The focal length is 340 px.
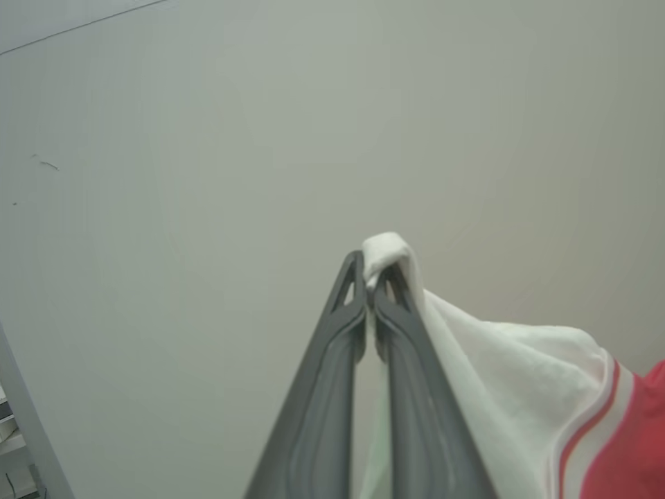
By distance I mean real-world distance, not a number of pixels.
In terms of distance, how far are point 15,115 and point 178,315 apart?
0.319m

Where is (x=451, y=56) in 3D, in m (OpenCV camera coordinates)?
(0.152, -0.246, 0.407)

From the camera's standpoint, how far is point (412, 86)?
1.343ft

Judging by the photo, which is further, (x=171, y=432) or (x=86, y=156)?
(x=171, y=432)

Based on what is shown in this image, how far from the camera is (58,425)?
18.56 inches

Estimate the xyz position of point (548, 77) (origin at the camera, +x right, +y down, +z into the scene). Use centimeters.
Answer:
(28.1, -22.4, 40.6)

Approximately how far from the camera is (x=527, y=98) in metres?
0.410

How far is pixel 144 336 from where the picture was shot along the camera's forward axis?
17.39 inches

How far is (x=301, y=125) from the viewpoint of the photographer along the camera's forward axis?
1.358 feet

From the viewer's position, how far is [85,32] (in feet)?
1.332

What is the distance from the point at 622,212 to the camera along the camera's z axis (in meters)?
0.425

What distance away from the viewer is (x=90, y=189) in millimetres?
423

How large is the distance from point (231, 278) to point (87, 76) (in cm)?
30.0

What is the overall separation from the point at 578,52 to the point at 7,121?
733 mm

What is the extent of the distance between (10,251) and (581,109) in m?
0.760

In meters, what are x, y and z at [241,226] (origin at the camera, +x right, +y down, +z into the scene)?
(-0.111, -0.029, 0.426)

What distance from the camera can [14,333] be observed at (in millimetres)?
453

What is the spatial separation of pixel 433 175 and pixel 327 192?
0.451ft

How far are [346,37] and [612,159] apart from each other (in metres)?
0.386

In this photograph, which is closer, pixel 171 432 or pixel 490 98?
pixel 490 98

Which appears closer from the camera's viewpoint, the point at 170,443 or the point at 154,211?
the point at 154,211
